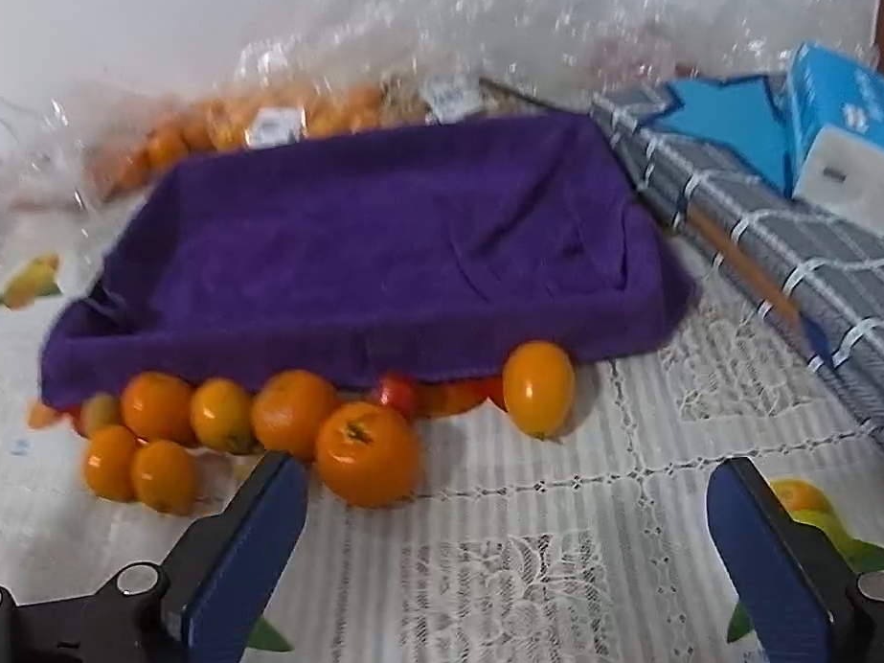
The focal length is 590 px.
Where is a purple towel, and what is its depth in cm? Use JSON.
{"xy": [380, 247], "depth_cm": 35.4}
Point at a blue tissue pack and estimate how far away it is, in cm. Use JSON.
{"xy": [859, 142], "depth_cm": 28.6}
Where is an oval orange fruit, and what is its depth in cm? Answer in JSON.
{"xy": [538, 388], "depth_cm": 24.5}
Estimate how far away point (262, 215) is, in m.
0.397
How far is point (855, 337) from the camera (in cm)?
22.8
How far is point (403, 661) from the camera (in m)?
0.179
